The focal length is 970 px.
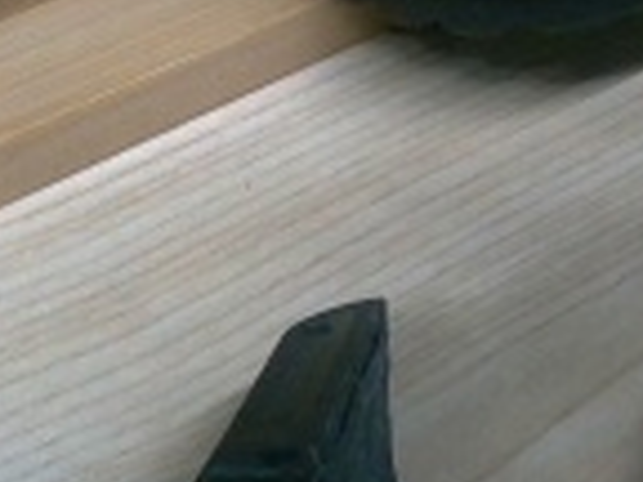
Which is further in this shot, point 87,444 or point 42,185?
point 42,185

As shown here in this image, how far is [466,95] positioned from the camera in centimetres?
13.8

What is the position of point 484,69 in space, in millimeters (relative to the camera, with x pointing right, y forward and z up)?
(24, 140, 24)

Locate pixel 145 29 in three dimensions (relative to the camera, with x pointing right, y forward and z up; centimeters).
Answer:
(-2.2, 13.7, 2.7)

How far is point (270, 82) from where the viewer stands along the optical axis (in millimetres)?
142

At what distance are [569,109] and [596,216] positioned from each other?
0.018 metres

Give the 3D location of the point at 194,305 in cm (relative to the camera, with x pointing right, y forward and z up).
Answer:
(-1.5, 12.4, -0.8)

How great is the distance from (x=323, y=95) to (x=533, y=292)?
4.3cm

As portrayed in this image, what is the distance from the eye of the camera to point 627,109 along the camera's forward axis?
0.436 feet

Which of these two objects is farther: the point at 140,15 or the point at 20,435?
the point at 140,15

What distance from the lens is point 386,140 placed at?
13.5 centimetres

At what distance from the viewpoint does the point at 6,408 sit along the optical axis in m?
0.120

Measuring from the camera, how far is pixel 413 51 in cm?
14.3

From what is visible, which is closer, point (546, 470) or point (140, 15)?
point (546, 470)

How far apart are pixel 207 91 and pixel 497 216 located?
0.141 feet

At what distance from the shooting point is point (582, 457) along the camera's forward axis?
0.105 metres

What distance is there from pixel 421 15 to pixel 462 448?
0.175 ft

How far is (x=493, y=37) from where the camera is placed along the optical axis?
0.143 meters

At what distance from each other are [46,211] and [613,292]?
7.4 centimetres

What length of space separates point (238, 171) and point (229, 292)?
0.019m

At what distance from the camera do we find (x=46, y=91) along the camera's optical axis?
13.3 cm
